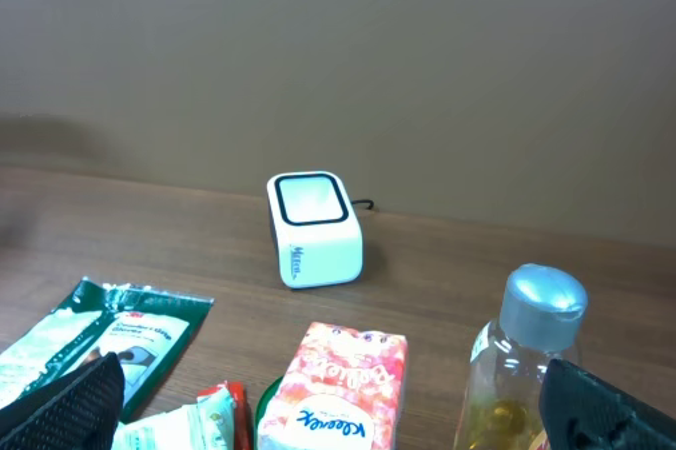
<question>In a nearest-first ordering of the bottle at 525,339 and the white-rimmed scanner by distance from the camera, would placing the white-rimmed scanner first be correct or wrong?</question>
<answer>wrong</answer>
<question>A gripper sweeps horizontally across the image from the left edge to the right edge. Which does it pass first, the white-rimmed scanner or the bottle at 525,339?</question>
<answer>the white-rimmed scanner</answer>
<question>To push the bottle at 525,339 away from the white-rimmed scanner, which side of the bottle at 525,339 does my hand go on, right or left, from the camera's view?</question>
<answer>left</answer>
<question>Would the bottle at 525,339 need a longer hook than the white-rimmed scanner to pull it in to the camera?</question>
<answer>no</answer>
